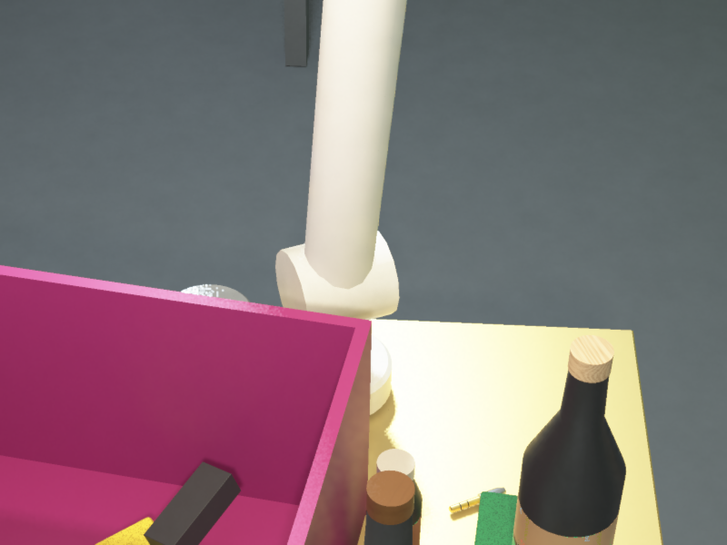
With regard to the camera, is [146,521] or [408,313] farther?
[408,313]

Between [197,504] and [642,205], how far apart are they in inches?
68.37

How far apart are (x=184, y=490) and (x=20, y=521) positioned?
0.159m

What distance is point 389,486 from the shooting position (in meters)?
0.925

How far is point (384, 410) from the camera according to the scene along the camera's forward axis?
55.17 inches

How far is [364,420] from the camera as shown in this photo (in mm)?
1207

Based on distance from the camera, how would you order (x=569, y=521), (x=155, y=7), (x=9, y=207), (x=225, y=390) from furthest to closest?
1. (x=155, y=7)
2. (x=9, y=207)
3. (x=225, y=390)
4. (x=569, y=521)

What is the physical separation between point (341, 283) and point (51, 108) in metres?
1.852

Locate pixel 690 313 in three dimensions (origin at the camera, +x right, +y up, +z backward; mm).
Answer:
(559, -71, -2561)

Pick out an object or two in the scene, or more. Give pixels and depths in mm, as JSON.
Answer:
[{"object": "bottle", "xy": [573, 460], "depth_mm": 1060}]

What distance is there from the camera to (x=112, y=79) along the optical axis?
310.0 cm

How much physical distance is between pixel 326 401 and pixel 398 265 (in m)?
1.438

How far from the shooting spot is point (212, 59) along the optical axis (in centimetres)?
316.7

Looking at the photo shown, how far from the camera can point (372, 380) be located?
138.2cm

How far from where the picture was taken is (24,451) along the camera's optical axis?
1335 mm

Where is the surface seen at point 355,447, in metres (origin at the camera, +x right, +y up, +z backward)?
(-0.006, -0.138, -1.177)

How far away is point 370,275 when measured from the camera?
4.299 ft

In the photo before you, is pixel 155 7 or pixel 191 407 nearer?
pixel 191 407
